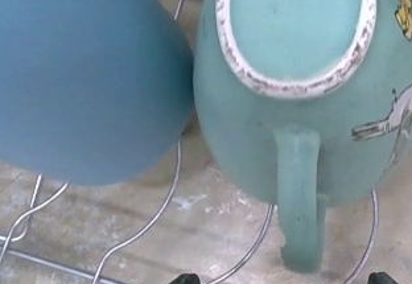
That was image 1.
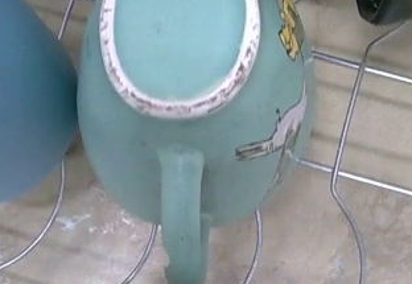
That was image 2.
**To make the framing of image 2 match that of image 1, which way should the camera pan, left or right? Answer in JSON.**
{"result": "left"}

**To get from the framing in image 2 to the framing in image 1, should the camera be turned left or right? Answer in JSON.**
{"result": "left"}

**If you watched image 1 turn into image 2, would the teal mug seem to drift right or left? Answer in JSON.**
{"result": "left"}

